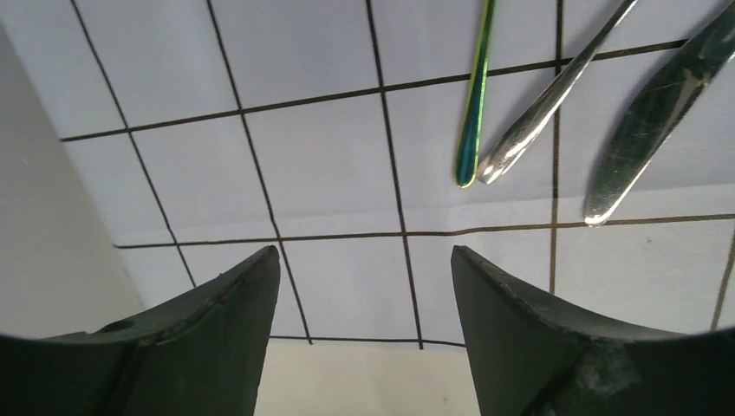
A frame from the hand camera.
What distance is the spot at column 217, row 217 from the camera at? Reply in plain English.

The z-distance from the camera to the spot at column 217, row 217 is 9.7 inches.

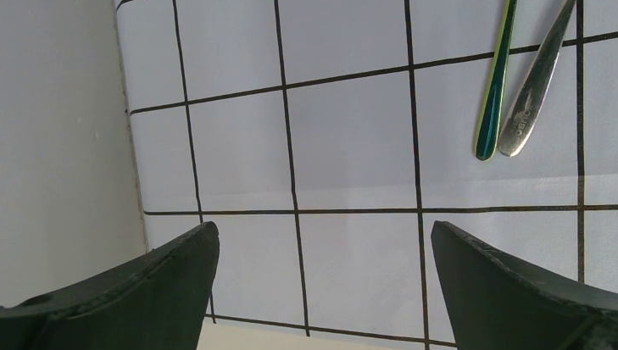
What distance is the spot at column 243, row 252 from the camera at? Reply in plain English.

The z-distance from the camera to the spot at column 243, row 252 is 10.7 inches.

